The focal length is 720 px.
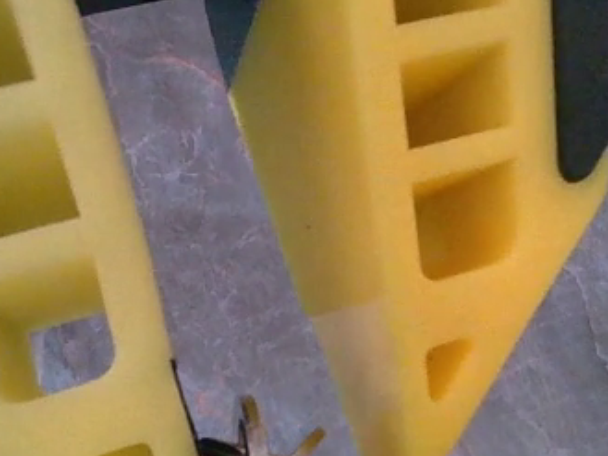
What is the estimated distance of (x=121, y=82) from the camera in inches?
19.42

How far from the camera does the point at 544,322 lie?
1.203 feet

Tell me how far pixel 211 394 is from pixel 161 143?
0.17m

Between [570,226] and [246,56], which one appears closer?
[570,226]

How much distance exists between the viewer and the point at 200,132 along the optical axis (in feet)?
1.51

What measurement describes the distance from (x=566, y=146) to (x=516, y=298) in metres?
0.01

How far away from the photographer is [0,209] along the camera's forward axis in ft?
0.21

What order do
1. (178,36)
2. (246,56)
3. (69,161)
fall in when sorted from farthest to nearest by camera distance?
(178,36)
(246,56)
(69,161)

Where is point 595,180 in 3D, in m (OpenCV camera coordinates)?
(0.029, -0.005, 0.073)

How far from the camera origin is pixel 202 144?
454 mm

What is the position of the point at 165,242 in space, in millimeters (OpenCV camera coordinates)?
(-80, 9, 415)

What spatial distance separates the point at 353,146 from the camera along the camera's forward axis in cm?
6.7

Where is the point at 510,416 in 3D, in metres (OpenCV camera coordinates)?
(0.097, 0.089, 0.341)

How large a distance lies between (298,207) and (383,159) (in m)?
0.02

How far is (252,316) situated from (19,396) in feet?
1.06

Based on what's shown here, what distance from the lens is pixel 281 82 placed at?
0.08 metres

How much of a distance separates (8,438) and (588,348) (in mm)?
343

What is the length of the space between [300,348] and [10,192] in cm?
31.4

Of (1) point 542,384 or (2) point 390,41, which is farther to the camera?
(1) point 542,384

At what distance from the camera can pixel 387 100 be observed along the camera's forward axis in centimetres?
6.5

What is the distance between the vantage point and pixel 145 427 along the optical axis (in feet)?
0.20

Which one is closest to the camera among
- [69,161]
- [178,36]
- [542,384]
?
[69,161]

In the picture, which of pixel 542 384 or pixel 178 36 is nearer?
pixel 542 384
